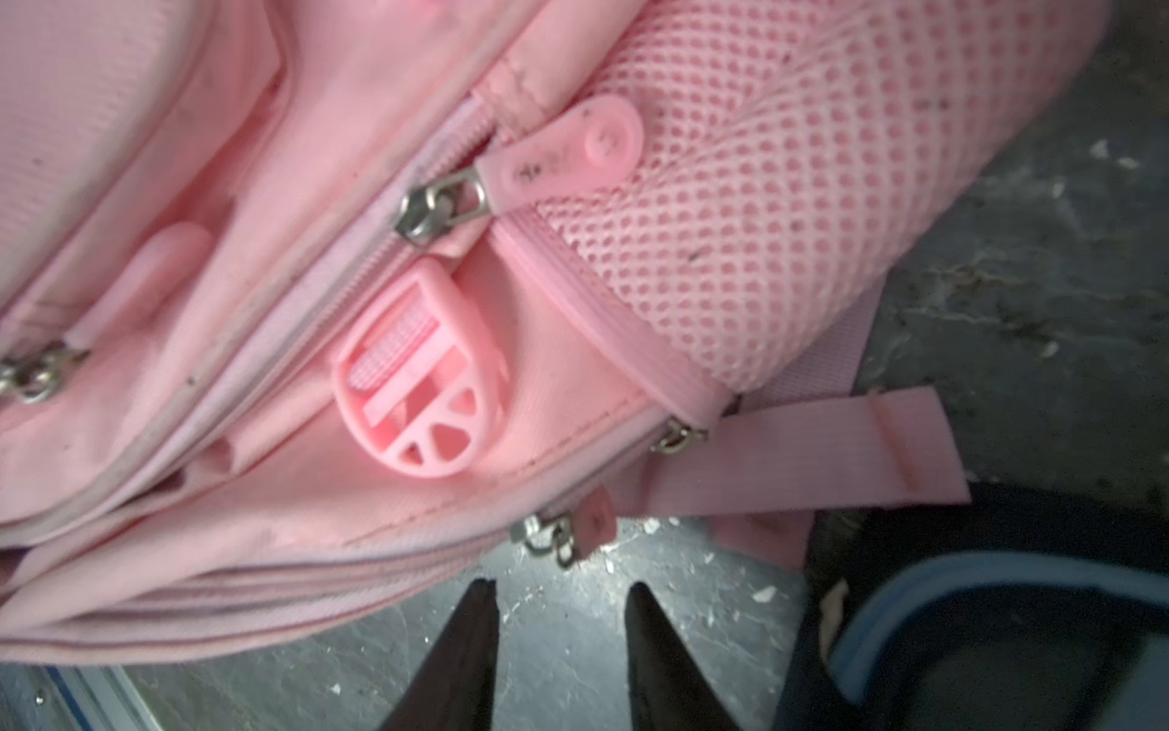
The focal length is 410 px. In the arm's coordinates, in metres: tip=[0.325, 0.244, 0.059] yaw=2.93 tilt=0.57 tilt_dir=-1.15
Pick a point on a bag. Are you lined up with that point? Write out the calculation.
Bag: at (326, 374)
Going straight down, the gripper lands at: (606, 522)
Error right in the image ≈ -0.044 m
Error up in the image ≈ 0.049 m
Image right, in the arm's axes = (cos(yaw), sin(yaw)) = (cos(2.93), sin(2.93)) = (-0.978, 0.210)
Image up, in the arm's axes = (-sin(yaw), cos(yaw)) = (-0.210, -0.978)
Move = error right · image right + error up · image up = -0.044 · (-0.978, 0.210) + 0.049 · (-0.210, -0.978) = (0.033, -0.057) m
Target = tip + move = (0.325, 0.244) + (0.033, -0.057) = (0.358, 0.187) m
Distance to move = √(0.033² + (-0.057)²) = 0.066 m
Lined up (within 0.02 m)? 0.066 ≥ 0.02, so no
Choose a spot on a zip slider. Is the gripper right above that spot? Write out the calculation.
Zip slider: at (582, 153)
Going straight down, the gripper lands at: (606, 522)
Error right in the image ≈ 0.011 m (as if seen from straight overhead; perspective puts the point's pixel left of the landing spot)
Error up in the image ≈ 0.086 m
Image right, in the arm's axes = (cos(yaw), sin(yaw)) = (cos(2.93), sin(2.93)) = (-0.978, 0.210)
Image up, in the arm's axes = (-sin(yaw), cos(yaw)) = (-0.210, -0.978)
Move = error right · image right + error up · image up = 0.011 · (-0.978, 0.210) + 0.086 · (-0.210, -0.978) = (-0.029, -0.082) m
Target = tip + move = (0.325, 0.244) + (-0.029, -0.082) = (0.296, 0.162) m
Distance to move = √((-0.029)² + (-0.082)²) = 0.087 m
Lined up (within 0.02 m)? 0.087 ≥ 0.02, so no
